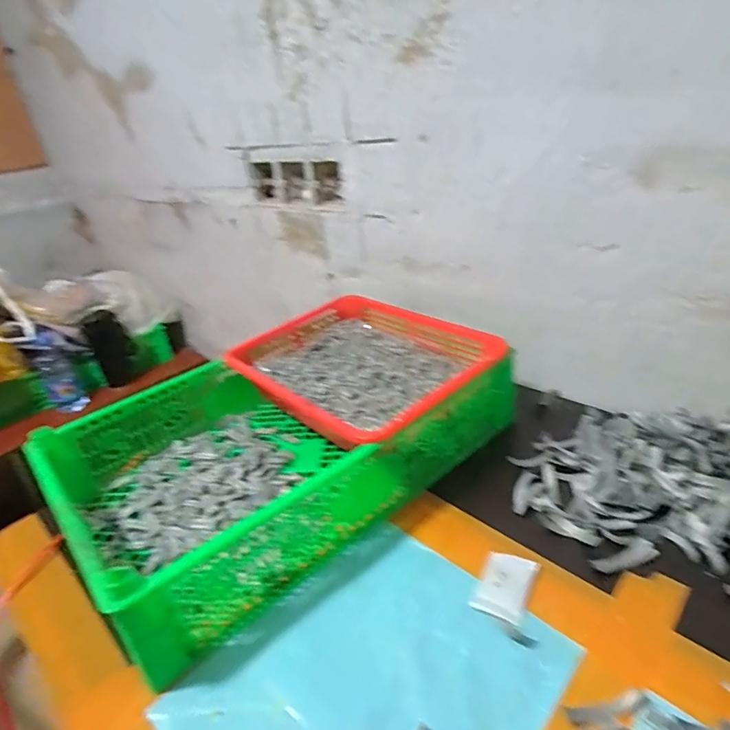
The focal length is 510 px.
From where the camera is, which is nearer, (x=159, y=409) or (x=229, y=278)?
(x=159, y=409)

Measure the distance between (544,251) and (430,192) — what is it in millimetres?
183

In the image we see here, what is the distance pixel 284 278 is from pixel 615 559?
0.803 m

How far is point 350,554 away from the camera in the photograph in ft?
1.566

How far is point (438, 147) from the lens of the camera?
65.2 centimetres

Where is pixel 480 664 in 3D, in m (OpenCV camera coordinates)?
(0.086, 0.222, 0.376)

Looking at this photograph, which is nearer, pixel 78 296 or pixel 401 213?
pixel 401 213

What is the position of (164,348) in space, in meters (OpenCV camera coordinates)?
(-0.572, -0.046, 1.447)

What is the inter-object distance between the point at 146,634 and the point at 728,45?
2.142ft

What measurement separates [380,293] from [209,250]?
0.570 meters

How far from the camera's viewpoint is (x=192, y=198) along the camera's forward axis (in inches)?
45.82

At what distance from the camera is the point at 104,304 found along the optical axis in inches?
51.64

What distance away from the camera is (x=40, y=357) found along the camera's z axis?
1.189m

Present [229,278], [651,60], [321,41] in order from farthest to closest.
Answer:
[229,278] > [321,41] > [651,60]

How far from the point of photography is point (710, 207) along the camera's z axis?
47.5 centimetres

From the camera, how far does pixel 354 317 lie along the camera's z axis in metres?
0.750

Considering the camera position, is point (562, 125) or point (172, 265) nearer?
point (562, 125)

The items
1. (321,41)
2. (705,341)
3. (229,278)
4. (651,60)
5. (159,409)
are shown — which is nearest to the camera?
(651,60)

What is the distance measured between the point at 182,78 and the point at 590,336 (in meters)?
1.010

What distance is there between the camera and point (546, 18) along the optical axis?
1.669 feet

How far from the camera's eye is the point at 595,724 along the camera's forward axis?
0.330 m

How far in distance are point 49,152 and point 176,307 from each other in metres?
0.658

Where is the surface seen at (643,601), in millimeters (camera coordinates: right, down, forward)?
(219, 187, 399)
